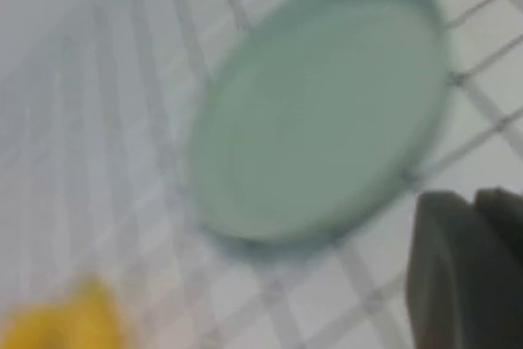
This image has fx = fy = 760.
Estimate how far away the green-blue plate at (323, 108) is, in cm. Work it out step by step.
True span ≈ 17.3 cm
Edge pixels: (197, 208), (443, 21)
Apparent span = √((443 − 197)² + (208 − 21)²) = 309 px
Distance from the camera = focal length × true span / apparent span = 760 × 17.3 / 309 = 42.6 cm
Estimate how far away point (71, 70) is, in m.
0.74
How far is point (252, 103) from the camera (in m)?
0.50
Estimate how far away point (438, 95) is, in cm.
36.9
